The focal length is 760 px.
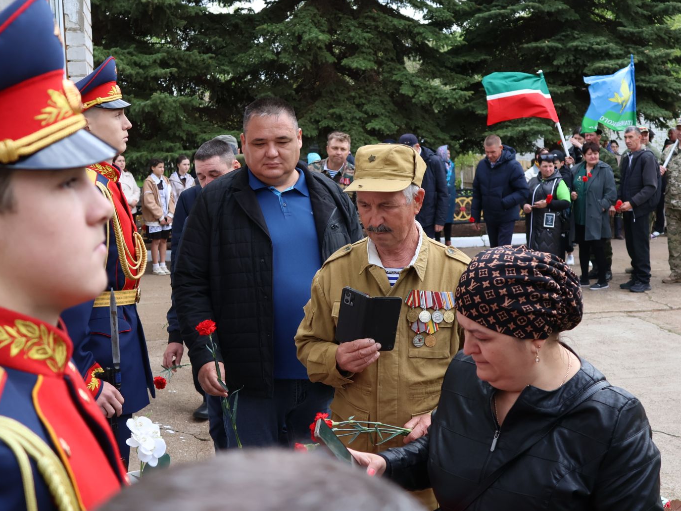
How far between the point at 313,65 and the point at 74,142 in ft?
57.0

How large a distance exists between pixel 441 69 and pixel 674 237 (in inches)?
365

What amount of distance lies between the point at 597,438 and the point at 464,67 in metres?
18.6

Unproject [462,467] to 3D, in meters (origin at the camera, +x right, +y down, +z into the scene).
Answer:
(0.35, 0.60, 2.16)

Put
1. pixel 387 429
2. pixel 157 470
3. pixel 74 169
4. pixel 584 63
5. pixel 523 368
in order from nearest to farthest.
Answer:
pixel 157 470, pixel 74 169, pixel 523 368, pixel 387 429, pixel 584 63

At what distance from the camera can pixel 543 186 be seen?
1072 cm

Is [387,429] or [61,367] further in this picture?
[387,429]

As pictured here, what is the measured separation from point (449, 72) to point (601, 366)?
41.9ft

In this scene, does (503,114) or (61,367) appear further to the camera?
(503,114)

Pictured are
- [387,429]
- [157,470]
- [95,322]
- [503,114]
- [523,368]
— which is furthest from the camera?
[503,114]

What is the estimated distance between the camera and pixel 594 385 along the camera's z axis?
6.78 feet

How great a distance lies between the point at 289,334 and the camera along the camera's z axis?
3.69 m

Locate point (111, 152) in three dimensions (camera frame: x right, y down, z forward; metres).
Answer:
(-0.36, -0.16, 1.21)

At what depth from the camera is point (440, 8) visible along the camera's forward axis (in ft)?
59.9

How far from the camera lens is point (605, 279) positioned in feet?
36.0

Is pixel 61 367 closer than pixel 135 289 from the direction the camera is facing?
Yes

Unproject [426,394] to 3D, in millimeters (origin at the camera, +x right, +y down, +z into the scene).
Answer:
(320, 515, 2841)

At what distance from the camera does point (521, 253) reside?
2123 mm

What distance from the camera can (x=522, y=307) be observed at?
2.04m

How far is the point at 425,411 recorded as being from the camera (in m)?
2.83

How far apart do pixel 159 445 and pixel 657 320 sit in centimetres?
805

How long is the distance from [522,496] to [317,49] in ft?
52.3

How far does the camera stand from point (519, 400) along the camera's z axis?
2077 millimetres
